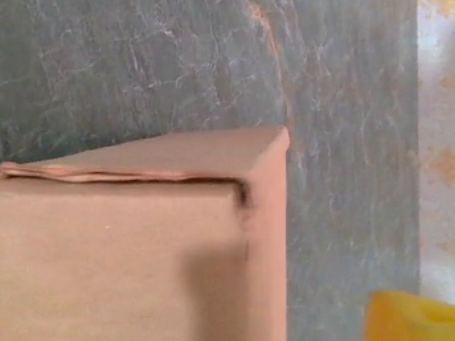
[request] What is the depth value of the paper box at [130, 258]? (Unit: inches) A rough figure will do.
[reply] 3 in
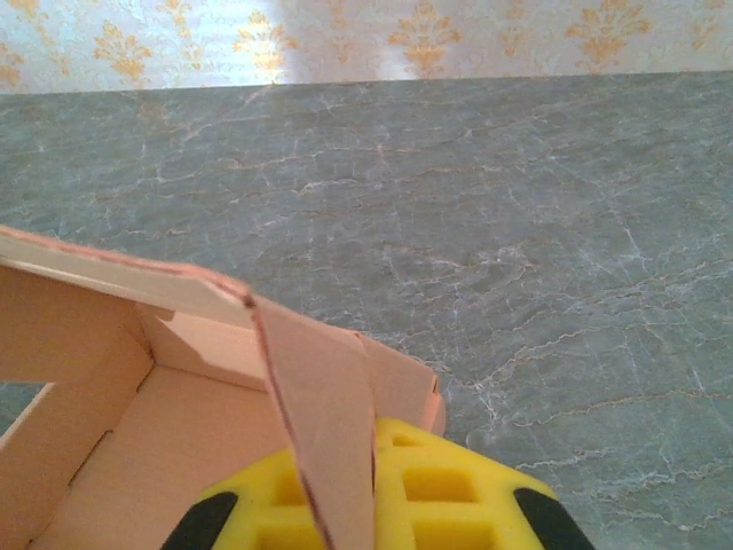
[request] What is the depth value of the paper box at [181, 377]? (Unit: inches) A rough figure will do.
[reply] 9 in
